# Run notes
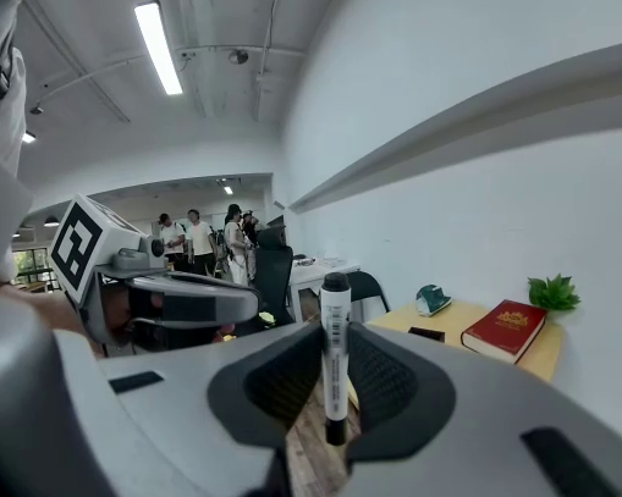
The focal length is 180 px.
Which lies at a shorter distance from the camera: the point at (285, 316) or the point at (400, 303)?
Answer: The point at (400, 303).
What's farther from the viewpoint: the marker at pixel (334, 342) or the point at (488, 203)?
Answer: The point at (488, 203).
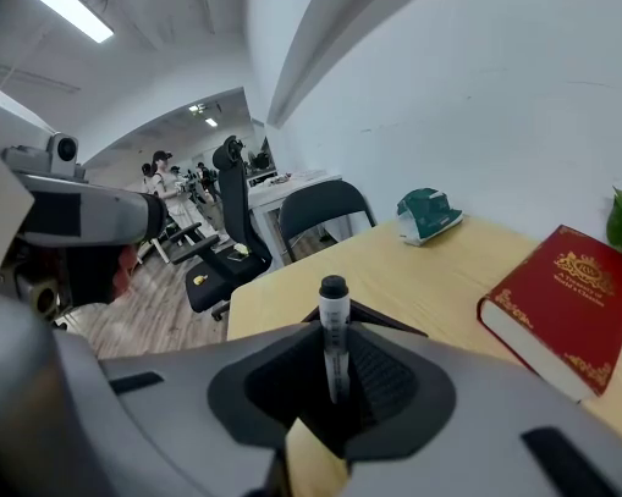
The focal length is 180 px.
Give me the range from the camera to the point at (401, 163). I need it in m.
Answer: 0.558 m.
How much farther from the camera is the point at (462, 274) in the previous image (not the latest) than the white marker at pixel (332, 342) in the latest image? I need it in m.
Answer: 0.532 m.
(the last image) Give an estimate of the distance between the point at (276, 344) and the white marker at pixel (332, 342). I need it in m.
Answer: 0.043 m.
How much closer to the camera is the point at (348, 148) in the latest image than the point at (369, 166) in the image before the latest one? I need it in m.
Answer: 0.252 m.
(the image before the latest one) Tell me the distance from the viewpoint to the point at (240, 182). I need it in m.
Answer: 4.979 m.
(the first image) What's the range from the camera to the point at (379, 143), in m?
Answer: 0.785 m.
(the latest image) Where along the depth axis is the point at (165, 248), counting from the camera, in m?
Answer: 3.456 m.
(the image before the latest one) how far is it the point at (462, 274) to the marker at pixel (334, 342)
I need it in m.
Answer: 0.829 m.
